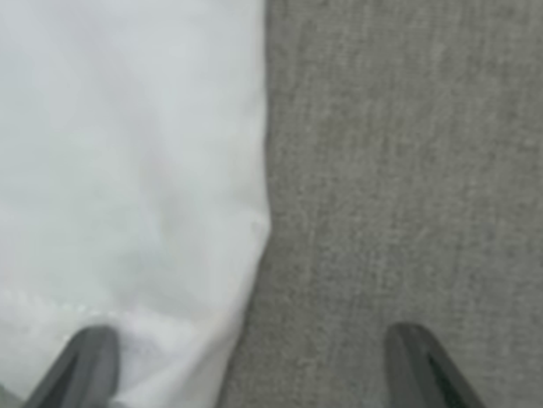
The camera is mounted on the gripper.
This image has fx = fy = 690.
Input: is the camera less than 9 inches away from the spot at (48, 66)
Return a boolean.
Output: True
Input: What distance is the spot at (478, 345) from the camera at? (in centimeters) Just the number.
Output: 10.4
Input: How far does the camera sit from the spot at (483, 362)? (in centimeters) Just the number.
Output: 10.4
